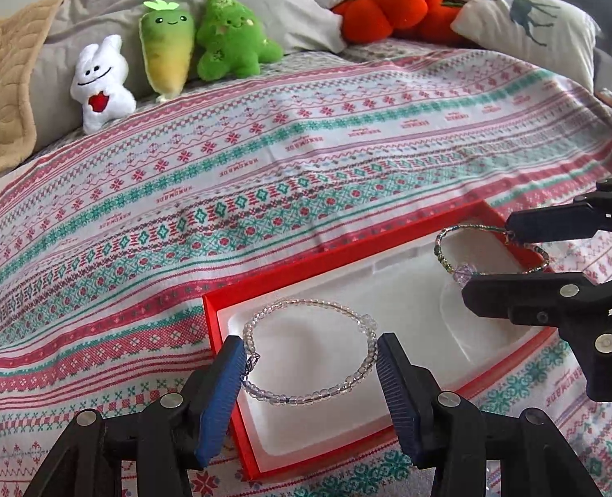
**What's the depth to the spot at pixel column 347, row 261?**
16.4 cm

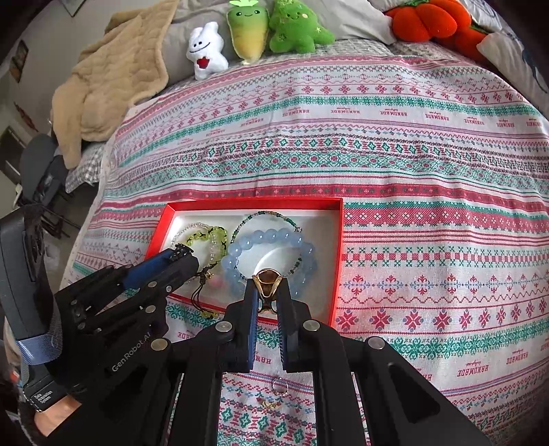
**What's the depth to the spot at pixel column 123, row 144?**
47.2 cm

